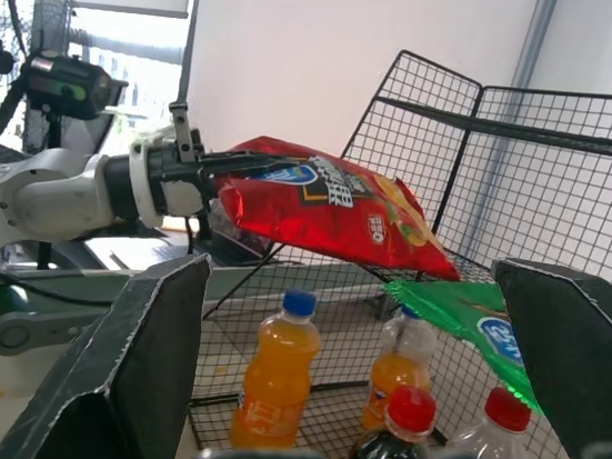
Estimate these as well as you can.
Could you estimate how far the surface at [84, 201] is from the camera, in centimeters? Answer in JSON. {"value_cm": 32.8}
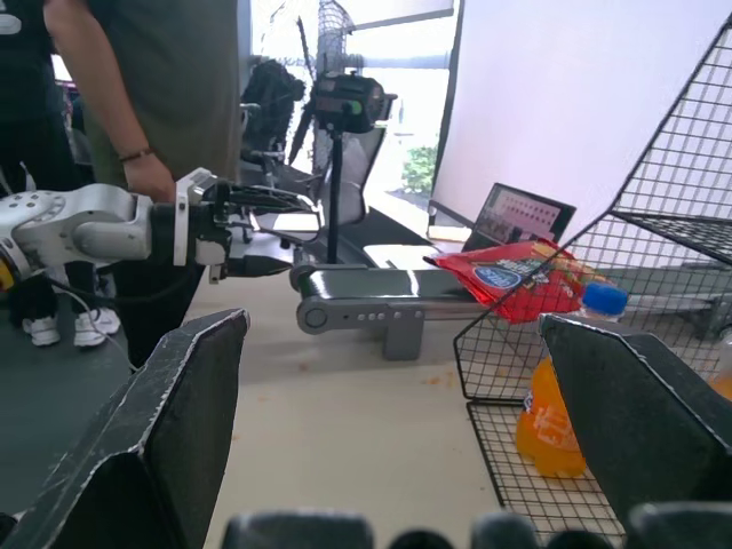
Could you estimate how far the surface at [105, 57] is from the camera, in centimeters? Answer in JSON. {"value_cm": 80.4}
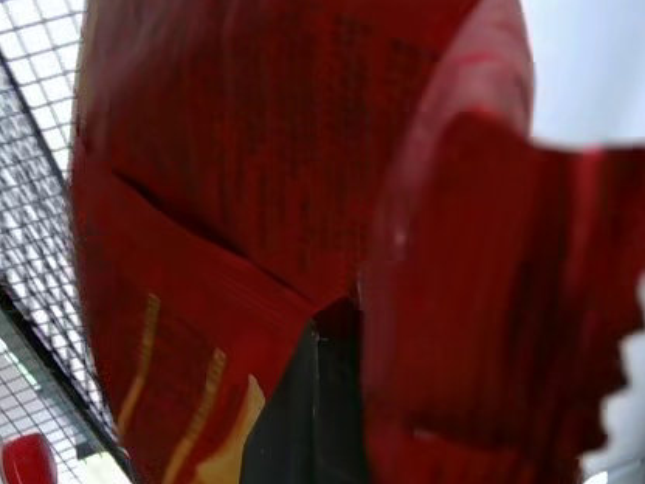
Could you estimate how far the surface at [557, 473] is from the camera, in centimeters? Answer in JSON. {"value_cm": 6.8}
